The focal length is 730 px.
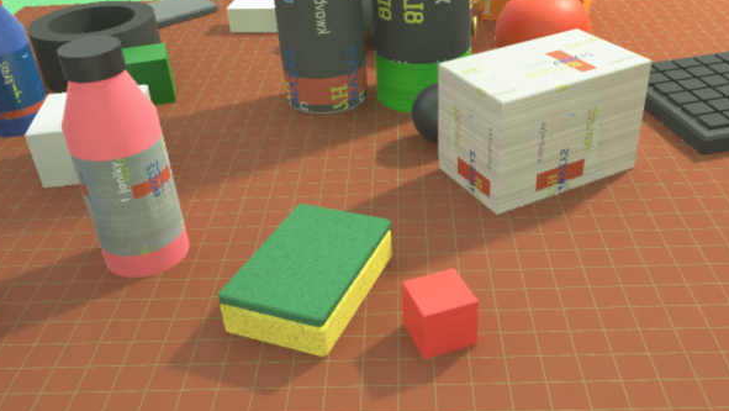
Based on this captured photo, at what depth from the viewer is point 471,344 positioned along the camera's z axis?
1.149ft

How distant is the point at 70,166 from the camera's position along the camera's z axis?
1.644 feet

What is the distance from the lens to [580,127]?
1.447 feet

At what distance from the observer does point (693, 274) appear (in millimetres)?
385

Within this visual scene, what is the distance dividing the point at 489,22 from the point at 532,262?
39.6 cm

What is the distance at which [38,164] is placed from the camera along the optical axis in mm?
498

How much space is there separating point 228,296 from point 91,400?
77 millimetres

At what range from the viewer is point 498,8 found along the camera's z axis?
730 millimetres

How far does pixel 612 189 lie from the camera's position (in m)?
0.46

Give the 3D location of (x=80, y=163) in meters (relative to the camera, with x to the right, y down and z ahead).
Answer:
(-0.146, -0.021, 0.380)

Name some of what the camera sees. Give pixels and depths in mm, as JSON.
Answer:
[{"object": "sponge", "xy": [307, 279], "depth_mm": 362}, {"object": "box", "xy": [539, 117], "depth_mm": 422}, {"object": "block", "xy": [252, 15], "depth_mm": 744}]

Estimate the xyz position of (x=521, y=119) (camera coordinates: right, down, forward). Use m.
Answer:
(0.089, -0.049, 0.416)

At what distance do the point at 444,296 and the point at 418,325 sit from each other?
0.059 ft

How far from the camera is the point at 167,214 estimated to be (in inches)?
16.03
